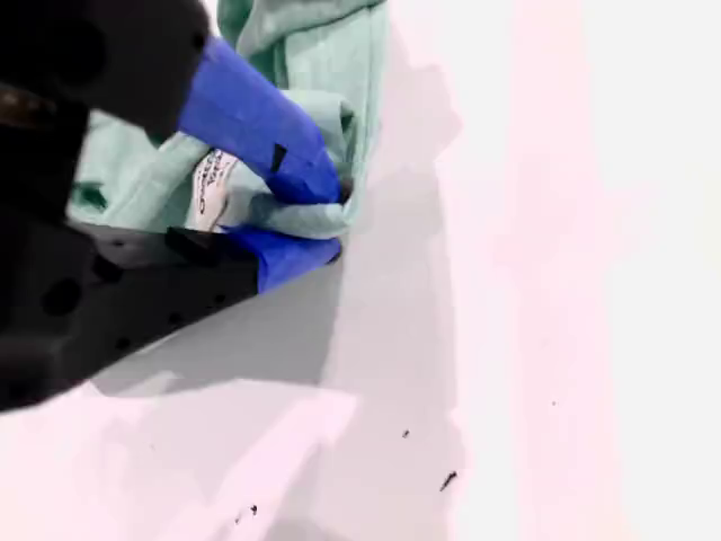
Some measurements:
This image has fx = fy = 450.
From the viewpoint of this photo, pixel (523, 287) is 12.6 cm away.
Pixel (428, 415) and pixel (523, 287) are 4.7 cm apart.
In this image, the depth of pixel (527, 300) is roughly 12.5 cm.
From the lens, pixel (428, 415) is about 13.3 cm away.
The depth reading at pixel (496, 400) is 12.4 cm.
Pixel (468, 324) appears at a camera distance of 13.2 cm.
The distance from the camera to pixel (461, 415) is 12.8 cm.
